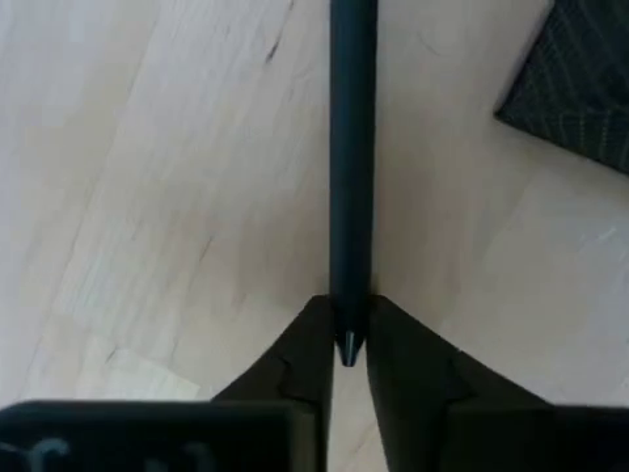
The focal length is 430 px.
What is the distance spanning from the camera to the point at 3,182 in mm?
93

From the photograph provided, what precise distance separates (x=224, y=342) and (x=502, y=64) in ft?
0.264

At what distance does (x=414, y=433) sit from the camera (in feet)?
0.183

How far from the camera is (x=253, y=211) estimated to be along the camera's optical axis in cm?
8.9

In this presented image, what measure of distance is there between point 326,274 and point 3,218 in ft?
0.250

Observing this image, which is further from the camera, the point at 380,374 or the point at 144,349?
the point at 144,349

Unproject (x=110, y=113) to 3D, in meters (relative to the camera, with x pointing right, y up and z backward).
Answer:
(-0.043, 0.026, -0.087)

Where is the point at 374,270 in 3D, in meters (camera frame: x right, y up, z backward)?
(0.012, -0.007, -0.090)

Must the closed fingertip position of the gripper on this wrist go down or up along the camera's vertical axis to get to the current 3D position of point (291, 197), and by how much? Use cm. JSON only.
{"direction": "up", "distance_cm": 2.8}

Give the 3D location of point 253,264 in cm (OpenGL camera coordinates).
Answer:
(-1.3, -0.6, -9.2)

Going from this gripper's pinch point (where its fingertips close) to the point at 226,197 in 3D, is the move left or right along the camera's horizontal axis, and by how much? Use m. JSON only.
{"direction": "left", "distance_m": 0.024}

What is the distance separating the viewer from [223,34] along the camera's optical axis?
3.21 inches

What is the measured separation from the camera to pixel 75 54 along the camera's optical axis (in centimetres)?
8.5

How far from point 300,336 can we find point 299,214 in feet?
0.082

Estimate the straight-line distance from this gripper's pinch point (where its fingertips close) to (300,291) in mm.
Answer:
21

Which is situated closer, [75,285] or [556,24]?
[556,24]

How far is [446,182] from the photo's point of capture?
0.084m

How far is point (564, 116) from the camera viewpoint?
3.07 inches

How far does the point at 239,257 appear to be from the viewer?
3.62 inches

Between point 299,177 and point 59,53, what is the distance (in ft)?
0.183

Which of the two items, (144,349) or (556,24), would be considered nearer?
(556,24)

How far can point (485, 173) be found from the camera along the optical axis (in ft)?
0.273

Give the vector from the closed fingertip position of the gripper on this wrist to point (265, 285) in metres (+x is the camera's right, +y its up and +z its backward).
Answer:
(-0.016, 0.009, 0.017)

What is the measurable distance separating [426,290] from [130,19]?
81 millimetres

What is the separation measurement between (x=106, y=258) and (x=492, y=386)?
0.082 meters
